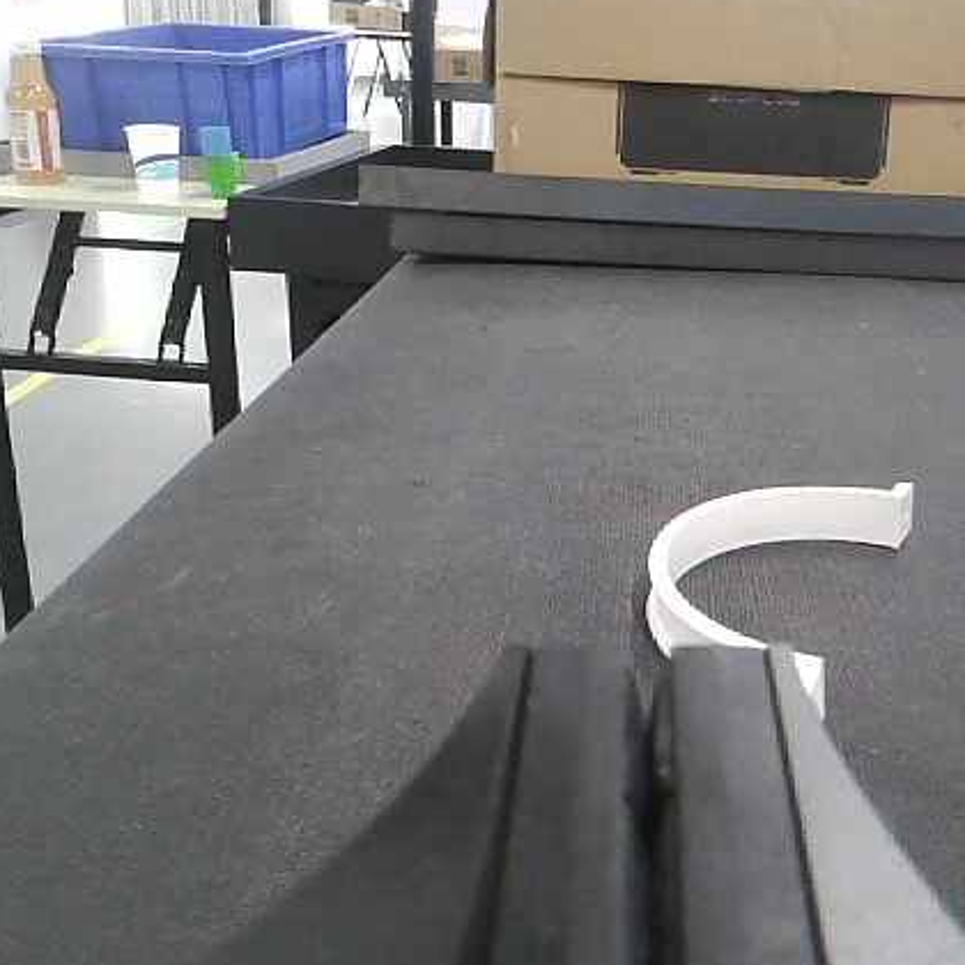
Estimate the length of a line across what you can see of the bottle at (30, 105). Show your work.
Physical size ≈ 17.7 cm
Endpoints: (24, 49), (40, 181)
Apparent size = √((40 − 24)² + (181 − 49)²) = 133 px
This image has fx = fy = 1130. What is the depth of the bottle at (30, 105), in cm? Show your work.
Depth = focal length × physical size ÷ apparent size = 1130 × 17.7 ÷ 133 = 150.4 cm
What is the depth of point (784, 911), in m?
0.076
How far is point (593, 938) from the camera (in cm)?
7.3
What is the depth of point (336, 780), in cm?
36.0
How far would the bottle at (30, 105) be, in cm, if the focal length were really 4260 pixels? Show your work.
Depth = focal length × physical size ÷ apparent size = 4260 × 17.7 ÷ 133 = 566.9 cm
